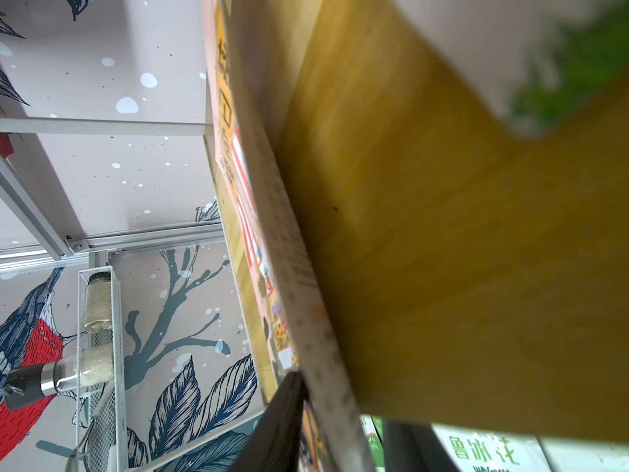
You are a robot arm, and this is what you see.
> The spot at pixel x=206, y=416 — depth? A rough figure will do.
Approx. 61 cm.
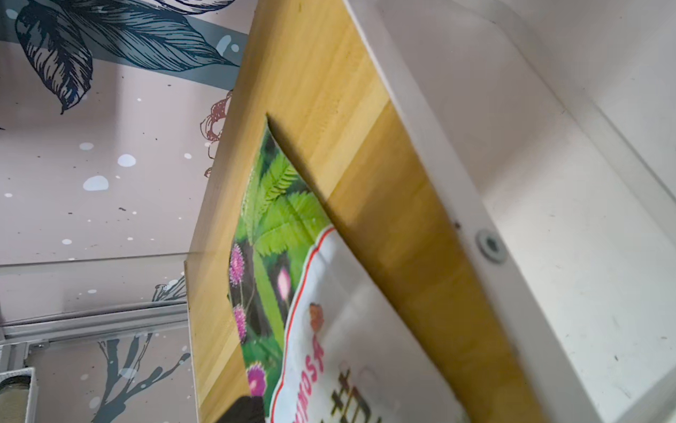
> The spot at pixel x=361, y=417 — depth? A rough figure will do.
Approx. 9 cm.
